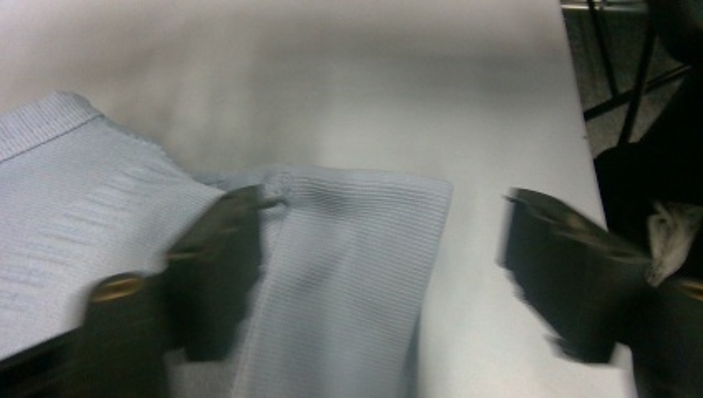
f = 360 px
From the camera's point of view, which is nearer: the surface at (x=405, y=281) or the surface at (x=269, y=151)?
the surface at (x=405, y=281)
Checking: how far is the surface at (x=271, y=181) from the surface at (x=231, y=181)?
2.1cm
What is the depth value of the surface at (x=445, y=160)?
18.2cm
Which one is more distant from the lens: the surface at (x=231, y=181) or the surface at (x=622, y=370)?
the surface at (x=231, y=181)
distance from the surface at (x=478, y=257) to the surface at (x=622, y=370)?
6.9cm
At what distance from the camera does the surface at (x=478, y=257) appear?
16.4cm
